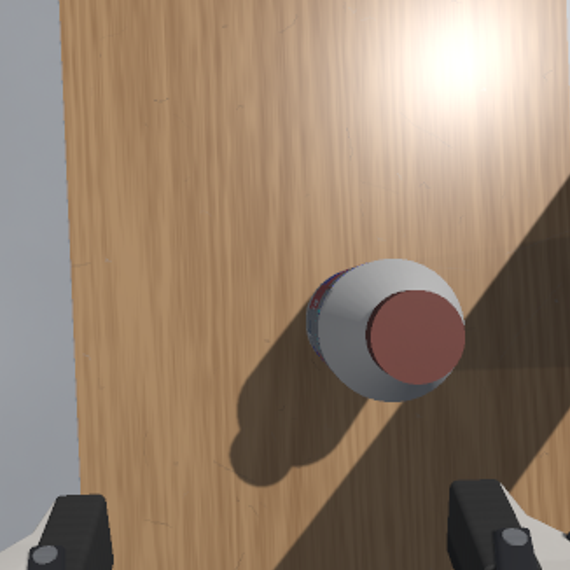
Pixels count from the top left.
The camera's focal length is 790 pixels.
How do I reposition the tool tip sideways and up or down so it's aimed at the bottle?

Right 1.5 in / up 0.3 in.

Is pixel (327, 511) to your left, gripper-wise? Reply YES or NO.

NO.

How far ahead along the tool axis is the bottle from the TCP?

3.4 in.

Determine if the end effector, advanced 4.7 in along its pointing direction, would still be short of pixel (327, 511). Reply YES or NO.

YES.

